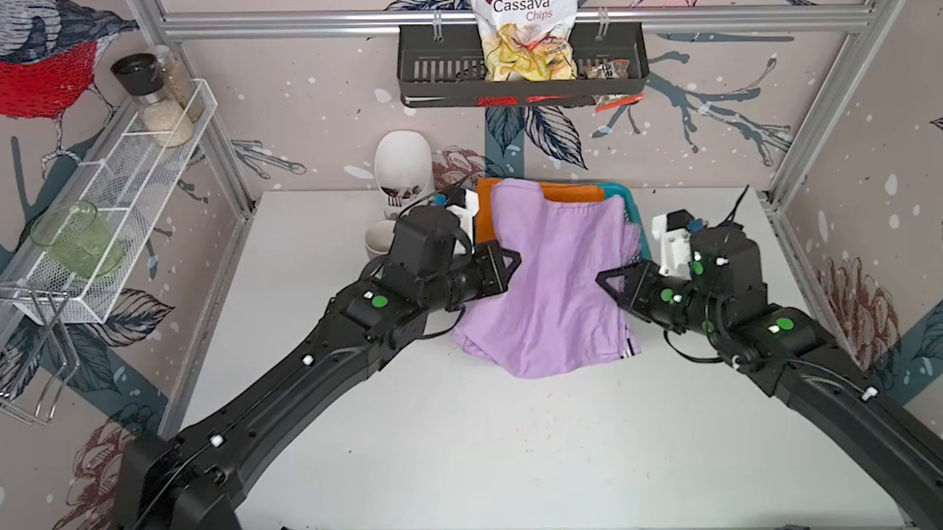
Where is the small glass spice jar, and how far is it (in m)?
(179, 83), 0.870 m
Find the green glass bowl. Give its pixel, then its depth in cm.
(82, 241), 67.8 cm
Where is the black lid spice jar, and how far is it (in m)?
(142, 75), 0.798 m
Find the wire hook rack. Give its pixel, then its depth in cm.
(8, 347), 68.8 cm
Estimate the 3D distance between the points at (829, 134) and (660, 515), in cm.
79.8
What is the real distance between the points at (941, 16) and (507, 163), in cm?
75.9
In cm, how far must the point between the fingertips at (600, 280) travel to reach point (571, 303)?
5.4
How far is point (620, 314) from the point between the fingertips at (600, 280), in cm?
6.2
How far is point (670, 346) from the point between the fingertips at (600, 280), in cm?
14.6
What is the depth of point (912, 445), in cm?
45.5
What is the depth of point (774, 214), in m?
1.274
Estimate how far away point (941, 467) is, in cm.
44.0
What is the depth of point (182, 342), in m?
1.060
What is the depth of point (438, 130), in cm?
116.4
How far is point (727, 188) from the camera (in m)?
1.244
